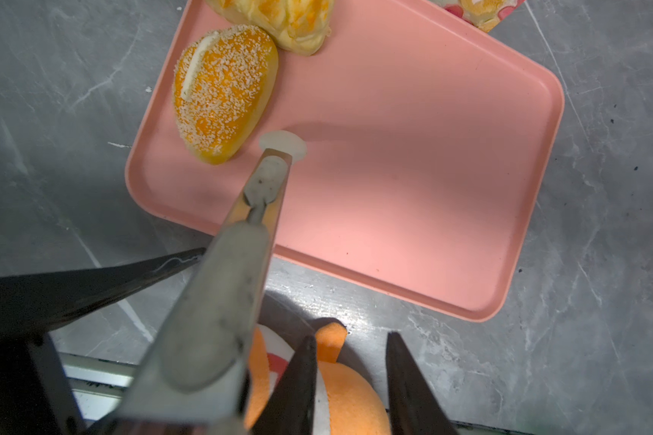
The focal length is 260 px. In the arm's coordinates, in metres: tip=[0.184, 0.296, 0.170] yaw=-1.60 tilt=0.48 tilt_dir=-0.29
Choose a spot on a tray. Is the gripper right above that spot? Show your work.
Tray: at (423, 113)
Where the gripper would land: (326, 253)
Error right in the picture: about 0.100 m
Error up in the picture: about 0.133 m
Picture right, in the arm's axes = (cos(yaw), sin(yaw)) = (cos(-1.60), sin(-1.60)) = (-0.029, -1.000)
Picture up, in the arm's axes = (-sin(yaw), cos(yaw)) = (1.000, -0.029)
Move = error right * picture right + error up * picture up = 0.100 * (-0.029, -1.000) + 0.133 * (1.000, -0.029) = (0.130, -0.104) m
Target = tip + move = (0.184, 0.296) + (0.130, -0.104) = (0.314, 0.192) m
Length of the move = sqrt(0.130^2 + (-0.104)^2) = 0.166 m
Lined up (within 0.02 m)? 0.166 >= 0.02, so no
